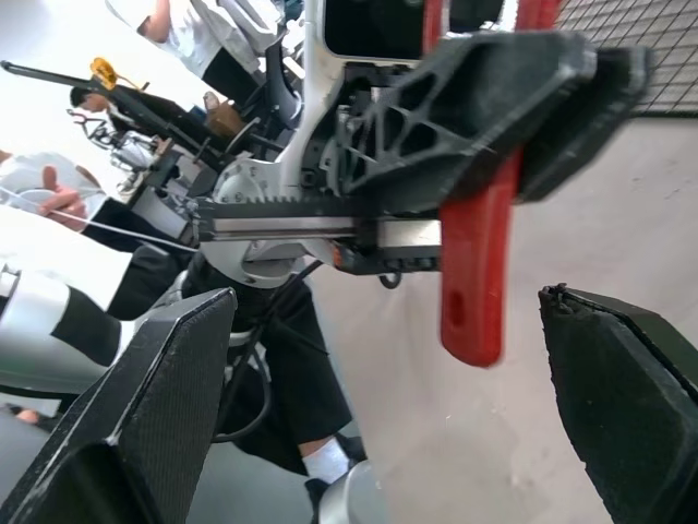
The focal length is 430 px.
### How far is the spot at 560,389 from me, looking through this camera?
Close to 8.9 centimetres.

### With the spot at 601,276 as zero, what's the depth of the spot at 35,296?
The spot at 35,296 is farther by 8.5 centimetres.

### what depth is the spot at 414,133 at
Looks like 7.6 centimetres.

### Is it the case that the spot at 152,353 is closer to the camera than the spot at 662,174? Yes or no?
Yes

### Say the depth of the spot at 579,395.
8.2 centimetres.

